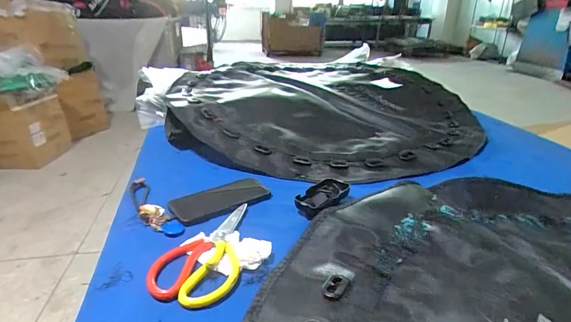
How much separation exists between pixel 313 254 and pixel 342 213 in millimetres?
95

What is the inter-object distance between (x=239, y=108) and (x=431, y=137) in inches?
19.36

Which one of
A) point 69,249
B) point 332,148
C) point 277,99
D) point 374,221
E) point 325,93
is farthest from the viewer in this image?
point 69,249

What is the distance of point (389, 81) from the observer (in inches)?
51.07

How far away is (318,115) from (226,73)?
16.32 inches

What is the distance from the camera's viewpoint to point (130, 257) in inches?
18.83

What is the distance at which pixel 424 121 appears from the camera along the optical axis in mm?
1008

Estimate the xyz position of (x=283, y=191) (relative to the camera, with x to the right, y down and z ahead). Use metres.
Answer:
(-0.003, 0.058, 0.670)

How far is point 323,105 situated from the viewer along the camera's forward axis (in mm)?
1051

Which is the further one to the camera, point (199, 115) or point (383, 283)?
point (199, 115)

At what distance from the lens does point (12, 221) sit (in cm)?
178.6

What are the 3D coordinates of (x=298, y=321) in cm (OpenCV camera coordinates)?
(1.4, 17.0, 38.1)

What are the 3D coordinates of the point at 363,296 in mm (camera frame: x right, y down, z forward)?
(89, 155, 409)

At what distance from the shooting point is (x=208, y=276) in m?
0.447

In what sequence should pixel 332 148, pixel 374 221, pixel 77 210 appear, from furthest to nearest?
pixel 77 210 > pixel 332 148 > pixel 374 221

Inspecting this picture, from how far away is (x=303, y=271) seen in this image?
0.456 metres

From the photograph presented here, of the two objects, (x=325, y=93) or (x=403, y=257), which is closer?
(x=403, y=257)

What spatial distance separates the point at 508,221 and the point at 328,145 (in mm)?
406

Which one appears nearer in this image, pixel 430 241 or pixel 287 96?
pixel 430 241

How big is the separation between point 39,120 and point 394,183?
249.9cm

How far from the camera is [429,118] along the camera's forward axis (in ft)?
3.385

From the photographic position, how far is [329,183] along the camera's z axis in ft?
2.071

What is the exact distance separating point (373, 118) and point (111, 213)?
1.552 metres
